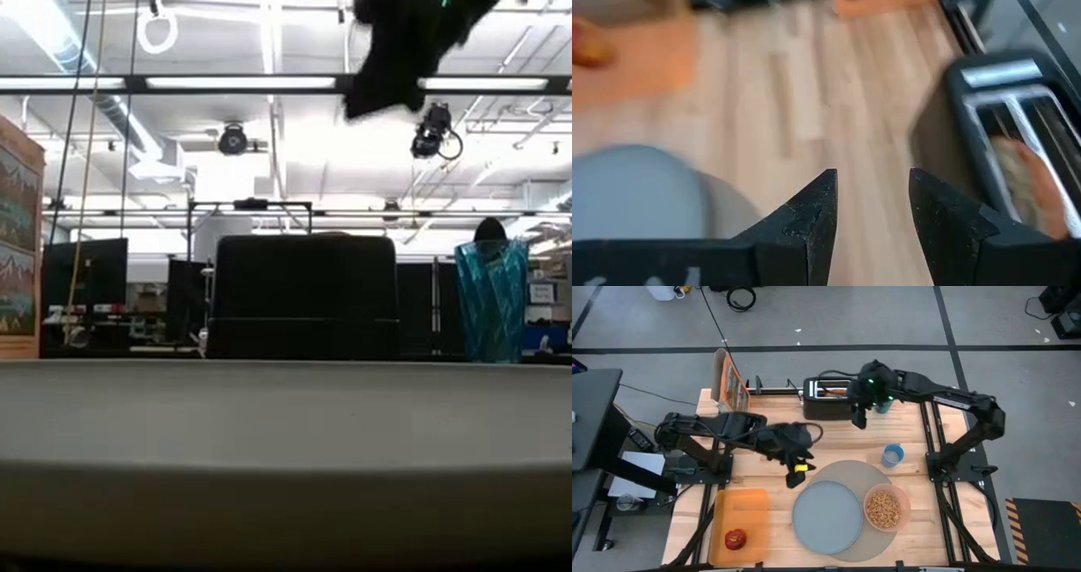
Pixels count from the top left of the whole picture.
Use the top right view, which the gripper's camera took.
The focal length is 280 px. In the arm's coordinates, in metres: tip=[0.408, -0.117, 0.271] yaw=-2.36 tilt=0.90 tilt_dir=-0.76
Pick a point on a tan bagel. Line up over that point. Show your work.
Tan bagel: pixel (1027, 182)
Where the gripper would land: (864, 259)
Offset right in the image: about 0.121 m
Offset up in the image: about 0.036 m
Image right, in the arm's axes = (cos(yaw), sin(yaw)) = (cos(-2.36), sin(-2.36)) = (-0.710, -0.704)
Image up, in the arm's axes = (-sin(yaw), cos(yaw)) = (0.704, -0.710)
Move = offset right * image right + offset up * image up = 0.121 * (-0.710, -0.704) + 0.036 * (0.704, -0.710) = (-0.061, -0.111) m
New position = tip + move = (0.408, -0.117) + (-0.061, -0.111) = (0.347, -0.228) m
Distance to move = sqrt((-0.061)^2 + (-0.111)^2) = 0.127 m
Already lined up (within 0.02 m)? 0.127 >= 0.02, so no
